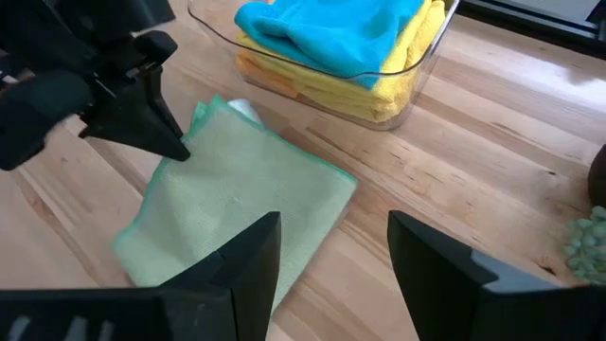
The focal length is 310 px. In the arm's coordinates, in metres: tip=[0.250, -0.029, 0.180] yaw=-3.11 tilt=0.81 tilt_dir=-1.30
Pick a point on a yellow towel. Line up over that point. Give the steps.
Yellow towel: at (375, 104)
Going straight down, the gripper lands at: (371, 275)
Error right in the image ≈ 0.018 m
Error up in the image ≈ 0.155 m
Image right, in the arm's axes = (cos(yaw), sin(yaw)) = (cos(-3.11), sin(-3.11)) = (-1.000, -0.032)
Image up, in the arm's axes = (-sin(yaw), cos(yaw)) = (0.032, -1.000)
Move = error right * image right + error up * image up = 0.018 * (-1.000, -0.032) + 0.155 * (0.032, -1.000) = (-0.013, -0.156) m
Goal = tip + move = (0.250, -0.029) + (-0.013, -0.156) = (0.237, -0.185) m
Distance to move = sqrt((-0.013)^2 + (-0.156)^2) = 0.157 m
Lined up already (within 0.02 m)? 0.157 >= 0.02, so no
